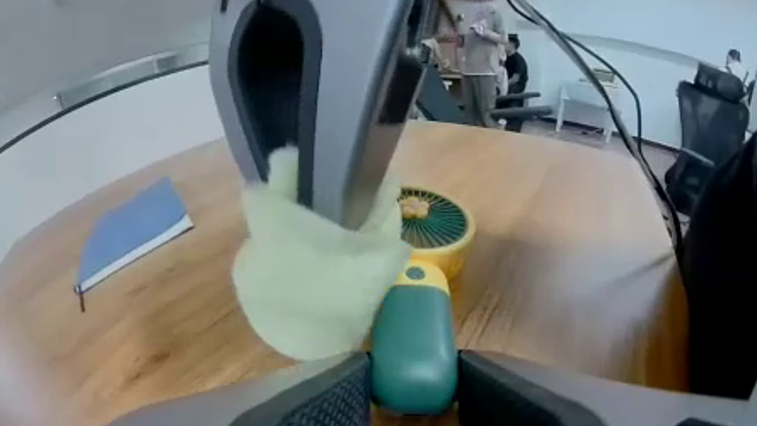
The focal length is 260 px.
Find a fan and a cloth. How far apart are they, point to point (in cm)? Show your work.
Fan: pixel (439, 227), depth: about 13.7 cm
Cloth: pixel (311, 282), depth: about 8.4 cm
Difference in the image plane: about 5.3 cm
Depth difference = 13.7 - 8.4 = 5.3 cm
Straight-line distance = sqrt(difference in the image plane^2 + depth difference^2) = sqrt(5.3^2 + 5.3^2) = 7.5 cm
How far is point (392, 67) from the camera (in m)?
0.064
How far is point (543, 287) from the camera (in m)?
0.162
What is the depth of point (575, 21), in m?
2.868
